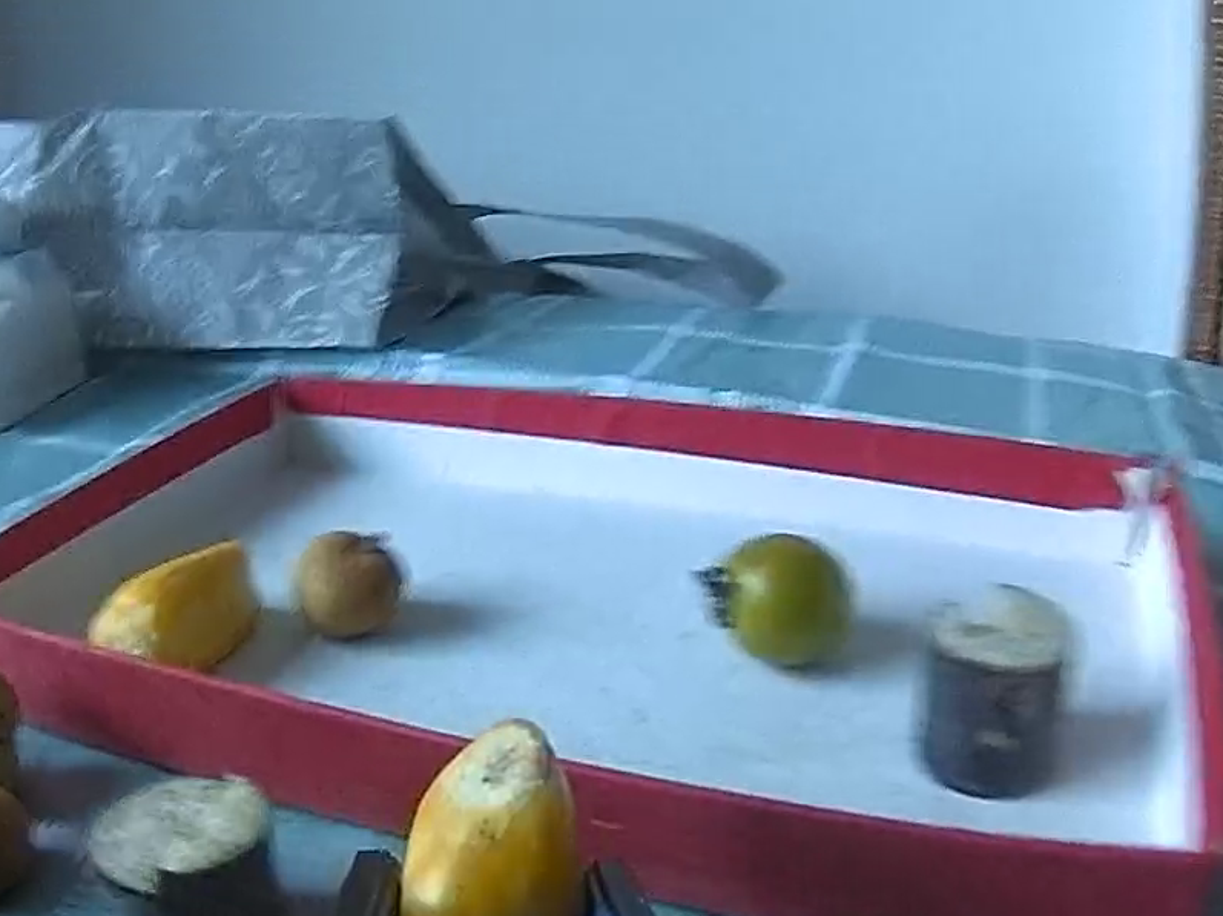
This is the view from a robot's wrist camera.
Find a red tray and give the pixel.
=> (838,840)
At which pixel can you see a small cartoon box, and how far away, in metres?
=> small cartoon box not visible
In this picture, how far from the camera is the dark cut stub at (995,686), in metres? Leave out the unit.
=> 0.221
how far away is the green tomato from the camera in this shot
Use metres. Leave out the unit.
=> 0.273
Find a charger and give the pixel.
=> not found
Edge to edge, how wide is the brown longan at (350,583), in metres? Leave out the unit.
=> 0.030
